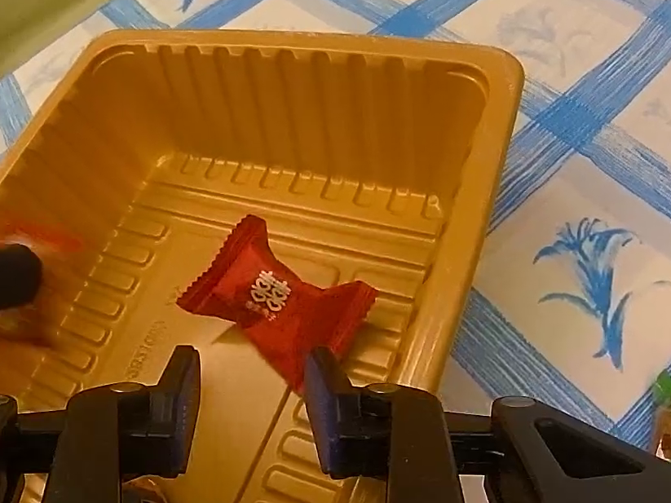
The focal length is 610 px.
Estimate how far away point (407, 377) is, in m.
0.152
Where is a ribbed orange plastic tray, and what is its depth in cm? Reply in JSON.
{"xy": [368, 150], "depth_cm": 26.1}
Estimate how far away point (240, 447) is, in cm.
22.1
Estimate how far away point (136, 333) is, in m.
0.267
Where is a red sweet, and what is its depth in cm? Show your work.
Position in the image: (282, 312)
Opposite edges: (217, 254), (346, 348)
Span in pixels = √((346 − 217)² + (348 − 254)²) = 160 px
Real span ≈ 6.1 cm
Distance from the camera = focal length × real span ÷ span in pixels = 610 × 6.1 ÷ 160 = 23.3 cm
